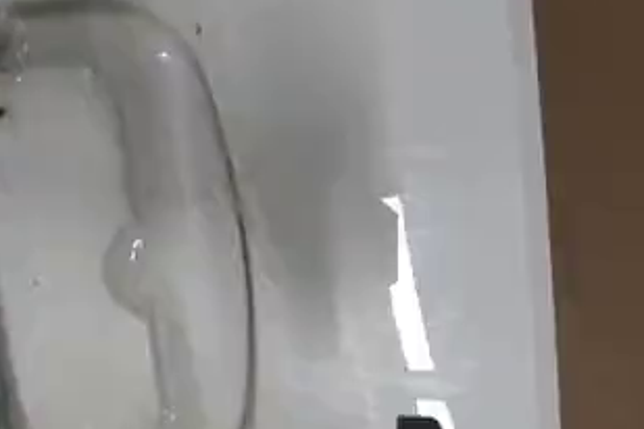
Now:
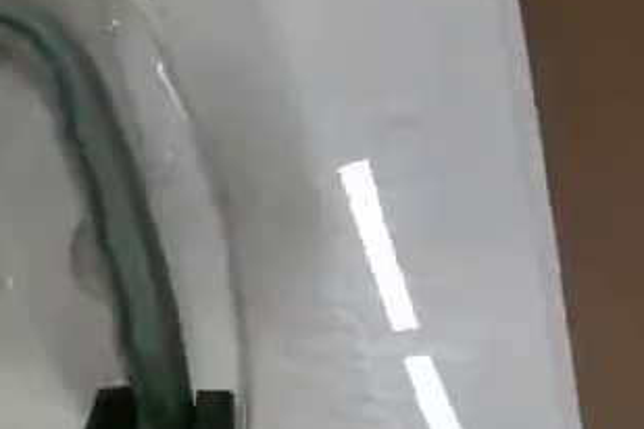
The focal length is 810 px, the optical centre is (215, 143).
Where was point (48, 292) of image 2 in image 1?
[76, 295]
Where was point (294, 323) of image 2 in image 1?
[301, 347]
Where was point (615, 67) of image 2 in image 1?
[622, 136]
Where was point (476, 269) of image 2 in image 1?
[476, 312]
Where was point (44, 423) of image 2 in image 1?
[60, 417]
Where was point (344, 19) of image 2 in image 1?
[372, 69]
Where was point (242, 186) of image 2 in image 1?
[264, 214]
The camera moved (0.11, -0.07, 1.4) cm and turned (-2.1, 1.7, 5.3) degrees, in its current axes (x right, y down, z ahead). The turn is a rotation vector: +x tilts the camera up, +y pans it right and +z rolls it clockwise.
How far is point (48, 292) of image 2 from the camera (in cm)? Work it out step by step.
Same point in image 1: (76, 295)
Lens distortion: small
With the camera's turn undone = (76, 295) rotated by (2.1, -1.7, -5.3) degrees = (65, 278)
Parallax in x = 65 - 48 = 17 px
Pixels from centre = 65 - 215 = -150 px
Depth = (focal length × move right - pixels from centre × move ahead) / parallax = (810 × 0.11 - (-150) × 1.4) / 17 = (89.1 - (-210)) / 17 = 299.1 / 17 = 17.6 cm
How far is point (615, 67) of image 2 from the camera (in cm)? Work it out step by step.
Same point in image 1: (622, 136)
Lens distortion: small
With the camera's turn undone = (622, 136) rotated by (2.1, -1.7, -5.3) degrees = (589, 71)
Parallax in x = 589 - 615 = -26 px
Pixels from centre = 589 - 215 = 374 px
Depth = (focal length × move right - pixels from centre × move ahead) / parallax = (810 × 0.11 - 374 × 1.4) / (-26) = (89.1 - 523.6) / (-26) = -434.5 / (-26) = 16.7 cm
